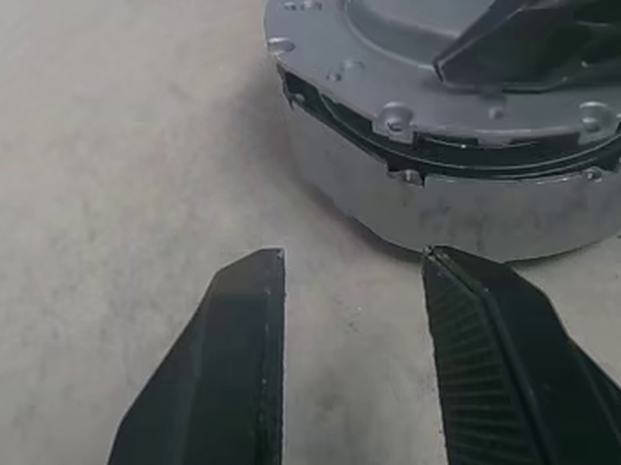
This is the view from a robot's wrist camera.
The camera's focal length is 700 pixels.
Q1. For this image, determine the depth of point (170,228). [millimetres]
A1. 157 mm from the camera.

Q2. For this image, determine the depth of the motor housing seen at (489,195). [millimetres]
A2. 121 mm from the camera.

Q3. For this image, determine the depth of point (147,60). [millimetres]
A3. 198 mm from the camera.

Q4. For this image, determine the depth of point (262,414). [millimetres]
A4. 64 mm from the camera.

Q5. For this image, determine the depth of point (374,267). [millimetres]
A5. 146 mm from the camera.

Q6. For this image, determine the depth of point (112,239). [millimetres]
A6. 156 mm from the camera.

